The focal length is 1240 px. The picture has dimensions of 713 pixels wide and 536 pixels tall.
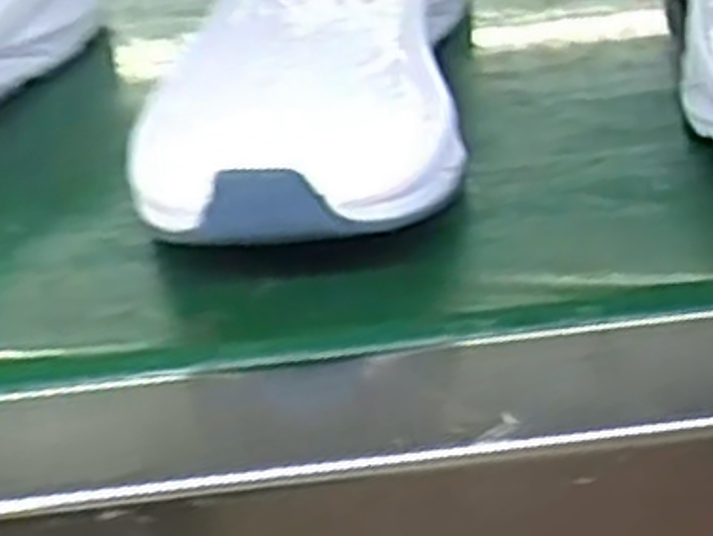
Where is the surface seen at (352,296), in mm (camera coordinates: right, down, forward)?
(-1, 7, 308)

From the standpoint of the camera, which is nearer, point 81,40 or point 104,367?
point 104,367

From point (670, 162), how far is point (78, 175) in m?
0.177

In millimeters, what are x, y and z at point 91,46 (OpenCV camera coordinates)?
(-93, -78, 447)

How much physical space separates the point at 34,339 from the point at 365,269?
0.083 m

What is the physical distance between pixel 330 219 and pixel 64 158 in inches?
5.31

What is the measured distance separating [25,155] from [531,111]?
0.518ft

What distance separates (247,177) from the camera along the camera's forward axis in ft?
0.938

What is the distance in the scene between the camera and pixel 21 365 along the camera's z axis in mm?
309

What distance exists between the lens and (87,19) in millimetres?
440

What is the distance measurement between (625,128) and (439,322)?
9.2 cm

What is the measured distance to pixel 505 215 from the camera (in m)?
0.326

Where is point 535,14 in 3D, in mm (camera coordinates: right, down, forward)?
(61, -87, 423)

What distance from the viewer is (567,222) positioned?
321 millimetres

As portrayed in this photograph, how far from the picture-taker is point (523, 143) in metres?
0.346

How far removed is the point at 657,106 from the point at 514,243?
7.3 cm

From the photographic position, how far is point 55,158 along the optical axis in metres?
0.393

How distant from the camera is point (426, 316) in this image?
298 millimetres

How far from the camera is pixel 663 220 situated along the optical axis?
1.020ft
